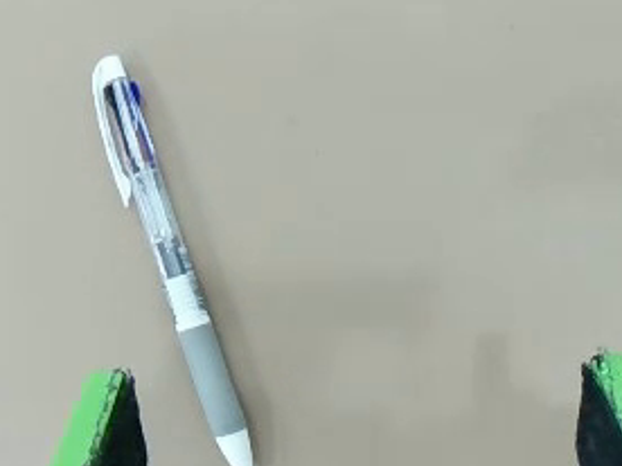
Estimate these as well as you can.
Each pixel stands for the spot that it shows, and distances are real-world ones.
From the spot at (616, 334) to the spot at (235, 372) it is 11.7 cm.
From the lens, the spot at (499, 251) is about 24.0 cm away.
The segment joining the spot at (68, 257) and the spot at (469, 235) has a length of 12.9 cm.
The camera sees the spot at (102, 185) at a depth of 26.1 cm.
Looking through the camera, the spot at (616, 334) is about 23.4 cm away.
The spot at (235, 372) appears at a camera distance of 25.3 cm.
